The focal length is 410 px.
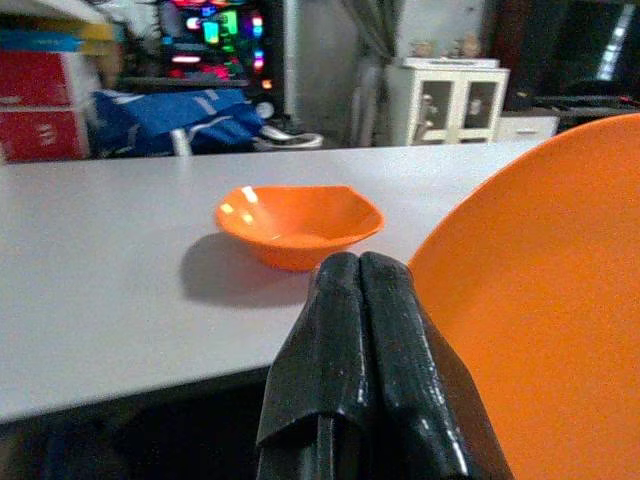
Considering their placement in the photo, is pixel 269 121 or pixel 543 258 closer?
pixel 543 258

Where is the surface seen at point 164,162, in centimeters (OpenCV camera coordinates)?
(-33.0, -15.8, 84.3)

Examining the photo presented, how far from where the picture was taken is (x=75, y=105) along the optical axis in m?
0.84

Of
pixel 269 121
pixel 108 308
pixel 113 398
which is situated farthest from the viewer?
pixel 269 121

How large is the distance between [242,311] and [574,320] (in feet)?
0.94

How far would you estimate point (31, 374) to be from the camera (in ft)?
0.97

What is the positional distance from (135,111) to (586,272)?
2.976 ft

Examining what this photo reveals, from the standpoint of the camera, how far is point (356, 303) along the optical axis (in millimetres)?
74

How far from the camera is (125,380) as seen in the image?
11.52 inches

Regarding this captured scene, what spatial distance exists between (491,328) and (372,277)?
8.9cm

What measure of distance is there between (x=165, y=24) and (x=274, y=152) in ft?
2.20

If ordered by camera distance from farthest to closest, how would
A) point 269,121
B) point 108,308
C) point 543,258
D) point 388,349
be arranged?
1. point 269,121
2. point 108,308
3. point 543,258
4. point 388,349

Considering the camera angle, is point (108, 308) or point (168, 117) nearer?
point (108, 308)

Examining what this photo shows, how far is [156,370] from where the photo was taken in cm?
30.2

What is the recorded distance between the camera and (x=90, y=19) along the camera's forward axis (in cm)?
88.7

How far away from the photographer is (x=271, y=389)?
6.5cm

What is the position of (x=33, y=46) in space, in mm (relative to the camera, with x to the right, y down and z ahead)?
(-577, -382, 808)

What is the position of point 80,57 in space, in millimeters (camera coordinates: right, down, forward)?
(-558, -415, 929)

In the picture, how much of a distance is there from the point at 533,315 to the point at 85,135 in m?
0.96

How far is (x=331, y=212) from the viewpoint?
1.703ft

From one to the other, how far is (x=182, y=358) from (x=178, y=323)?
4.6 cm

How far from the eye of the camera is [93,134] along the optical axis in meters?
0.90

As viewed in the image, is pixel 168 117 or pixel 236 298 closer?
pixel 236 298
